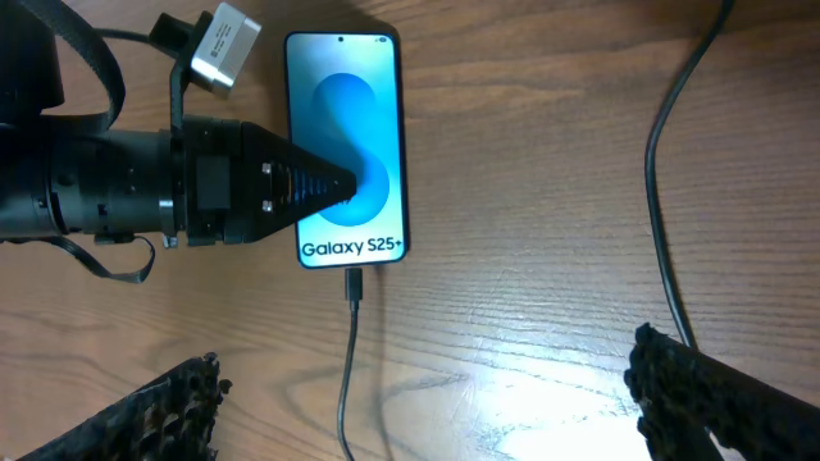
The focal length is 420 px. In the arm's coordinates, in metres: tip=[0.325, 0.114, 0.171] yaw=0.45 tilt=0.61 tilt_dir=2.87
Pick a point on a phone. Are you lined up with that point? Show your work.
Phone: pixel (346, 119)
Going straight down, the gripper lands at: (546, 275)
Error right in the image: about -0.127 m
Error up in the image: about 0.101 m
Image right, in the arm's axes = (cos(yaw), sin(yaw)) = (cos(0.45), sin(0.45)) = (0.900, 0.435)
Image up, in the arm's axes = (-sin(yaw), cos(yaw)) = (-0.435, 0.900)
Move = error right * image right + error up * image up = -0.127 * (0.900, 0.435) + 0.101 * (-0.435, 0.900) = (-0.158, 0.036) m
Target = tip + move = (0.325, 0.114) + (-0.158, 0.036) = (0.167, 0.150) m
Distance to move = sqrt((-0.158)^2 + 0.036^2) = 0.162 m
Lined up (within 0.02 m)? 0.162 >= 0.02, so no
